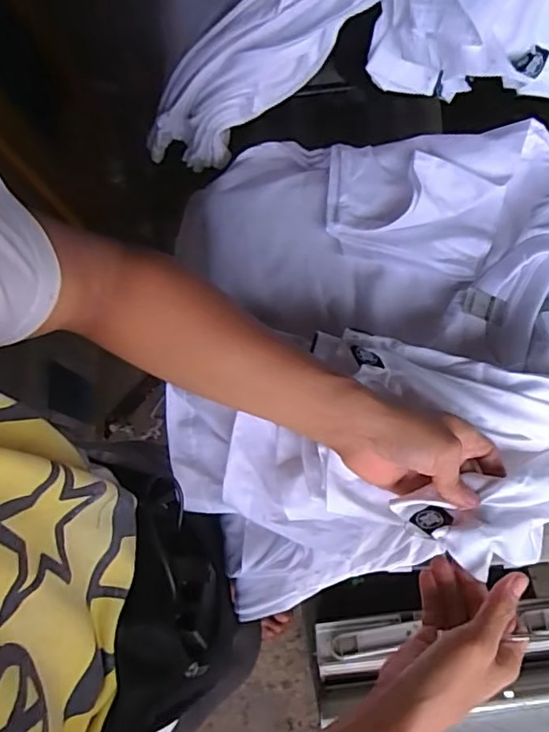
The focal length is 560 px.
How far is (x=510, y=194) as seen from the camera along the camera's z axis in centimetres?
60.0

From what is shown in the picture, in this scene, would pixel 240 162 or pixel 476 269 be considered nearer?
pixel 476 269

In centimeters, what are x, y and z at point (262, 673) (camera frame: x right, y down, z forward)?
(-2.9, 76.5, 135.7)

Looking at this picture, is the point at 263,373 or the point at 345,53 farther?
the point at 345,53

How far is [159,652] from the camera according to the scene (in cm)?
43.4

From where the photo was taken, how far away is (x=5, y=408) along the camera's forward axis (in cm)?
30.2

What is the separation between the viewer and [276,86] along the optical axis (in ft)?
2.25

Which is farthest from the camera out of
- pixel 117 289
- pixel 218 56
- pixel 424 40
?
pixel 218 56

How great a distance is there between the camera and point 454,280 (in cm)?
58.1

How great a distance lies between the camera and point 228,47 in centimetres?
65.8

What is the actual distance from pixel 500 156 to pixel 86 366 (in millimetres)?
1073

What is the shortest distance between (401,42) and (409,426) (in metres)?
0.42

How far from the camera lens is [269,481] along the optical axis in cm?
49.2

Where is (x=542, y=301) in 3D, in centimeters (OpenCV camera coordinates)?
(26.7, -6.4, 54.3)

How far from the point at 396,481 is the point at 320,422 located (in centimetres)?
8.1

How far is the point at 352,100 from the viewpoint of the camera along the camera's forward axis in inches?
53.34

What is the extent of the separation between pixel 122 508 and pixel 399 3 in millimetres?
540

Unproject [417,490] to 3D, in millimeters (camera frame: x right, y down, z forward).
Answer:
(113, 97, 427)

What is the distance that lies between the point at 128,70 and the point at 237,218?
4.402 feet

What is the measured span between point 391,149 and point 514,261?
0.629 feet

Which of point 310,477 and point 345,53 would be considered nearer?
point 310,477

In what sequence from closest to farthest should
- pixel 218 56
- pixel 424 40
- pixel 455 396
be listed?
pixel 455 396 < pixel 424 40 < pixel 218 56

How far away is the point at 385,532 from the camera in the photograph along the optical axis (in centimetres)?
51.9
